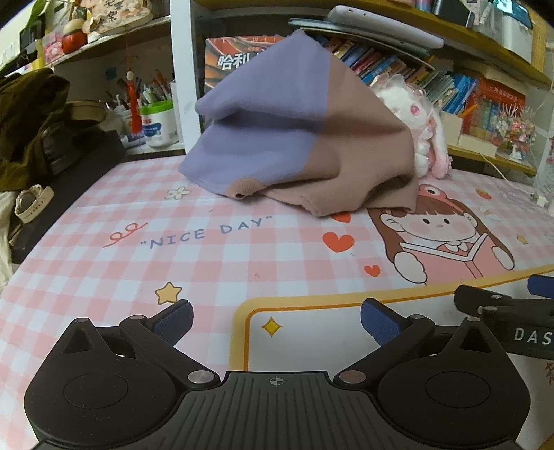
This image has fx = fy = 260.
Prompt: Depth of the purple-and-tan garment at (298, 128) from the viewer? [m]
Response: 0.364 meters

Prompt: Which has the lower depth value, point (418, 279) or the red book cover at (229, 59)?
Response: point (418, 279)

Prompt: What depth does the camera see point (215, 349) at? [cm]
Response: 17.2 centimeters

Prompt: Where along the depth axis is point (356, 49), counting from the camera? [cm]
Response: 40.6 centimeters

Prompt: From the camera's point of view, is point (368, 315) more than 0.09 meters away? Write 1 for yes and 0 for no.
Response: 1

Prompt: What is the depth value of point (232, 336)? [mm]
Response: 181 millimeters

